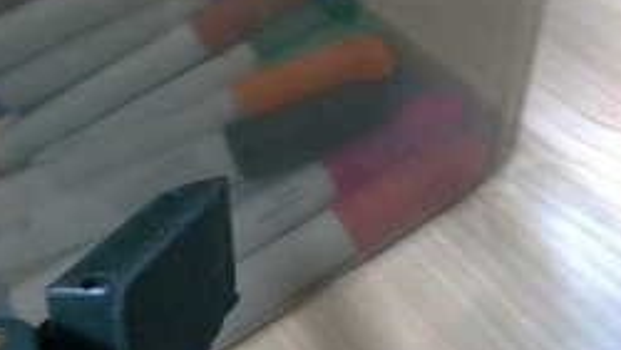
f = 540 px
distant one of point (550, 276), point (160, 75):
point (550, 276)
d(point (550, 276), point (535, 127)) (cm):
5.6
camera-to-point (485, 194) distance (cm):
15.9
estimated depth of point (535, 127) (cm):
17.1
point (522, 306) range from camera (cm):
13.5
distance from camera to point (522, 219) (cm):
15.1
